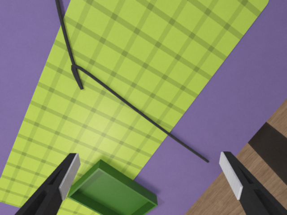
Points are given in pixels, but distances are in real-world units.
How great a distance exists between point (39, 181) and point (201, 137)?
14.49 inches

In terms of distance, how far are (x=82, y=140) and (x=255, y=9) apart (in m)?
0.378

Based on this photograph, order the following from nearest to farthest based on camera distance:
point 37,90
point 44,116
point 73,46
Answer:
point 73,46 → point 37,90 → point 44,116

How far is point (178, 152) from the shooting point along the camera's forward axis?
413 mm

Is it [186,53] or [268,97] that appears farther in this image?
[268,97]

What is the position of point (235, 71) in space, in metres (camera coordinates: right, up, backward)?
(0.164, 0.064, -0.342)

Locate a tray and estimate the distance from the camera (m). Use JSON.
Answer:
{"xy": [111, 192], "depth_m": 0.447}

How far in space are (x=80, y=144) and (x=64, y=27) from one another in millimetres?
220

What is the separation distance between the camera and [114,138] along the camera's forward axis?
38.6 cm

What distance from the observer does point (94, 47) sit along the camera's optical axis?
0.309 m

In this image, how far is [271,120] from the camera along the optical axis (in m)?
1.392

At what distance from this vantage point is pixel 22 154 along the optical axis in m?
0.391

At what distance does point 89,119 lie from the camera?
14.34 inches

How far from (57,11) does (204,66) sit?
0.249m

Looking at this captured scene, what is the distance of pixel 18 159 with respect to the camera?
39.6 cm

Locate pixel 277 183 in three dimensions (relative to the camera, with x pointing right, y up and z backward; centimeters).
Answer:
(117.5, -66.7, -168.0)

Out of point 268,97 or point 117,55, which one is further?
point 268,97

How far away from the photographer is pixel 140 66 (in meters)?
0.326
